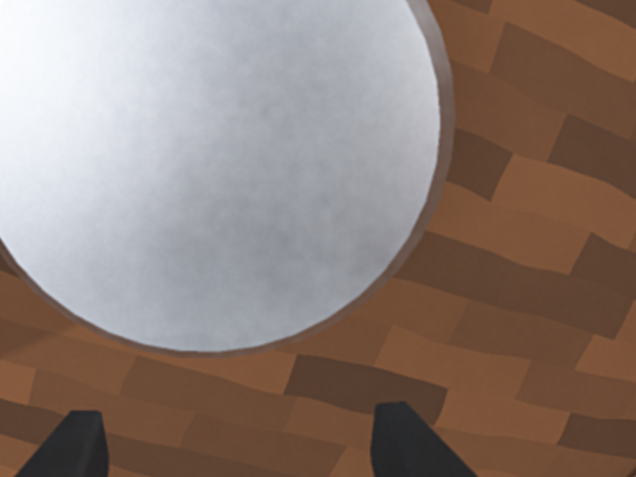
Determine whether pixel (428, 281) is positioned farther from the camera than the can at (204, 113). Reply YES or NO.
YES.
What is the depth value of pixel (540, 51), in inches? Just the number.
5.3
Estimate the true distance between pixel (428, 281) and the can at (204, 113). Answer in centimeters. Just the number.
7.6
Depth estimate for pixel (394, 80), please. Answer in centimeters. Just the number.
9.9
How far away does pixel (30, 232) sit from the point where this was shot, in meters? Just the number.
0.101
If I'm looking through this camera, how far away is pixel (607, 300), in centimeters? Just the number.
16.2
